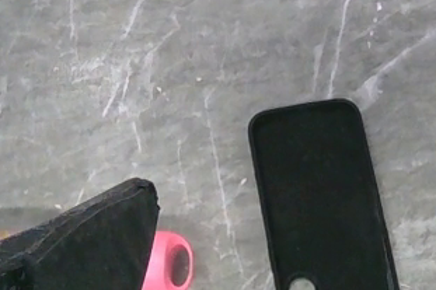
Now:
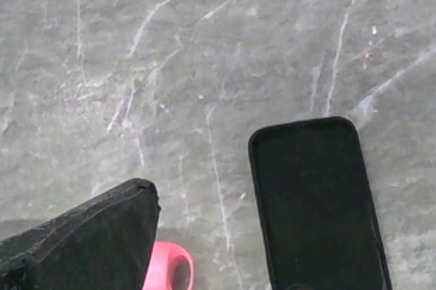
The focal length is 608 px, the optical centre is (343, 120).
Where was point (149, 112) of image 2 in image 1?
[145, 96]
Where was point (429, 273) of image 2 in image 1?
[435, 260]
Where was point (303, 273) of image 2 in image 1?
[305, 261]
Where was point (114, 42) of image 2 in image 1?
[108, 22]
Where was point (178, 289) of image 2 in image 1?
[178, 279]
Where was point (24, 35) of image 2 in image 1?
[15, 16]
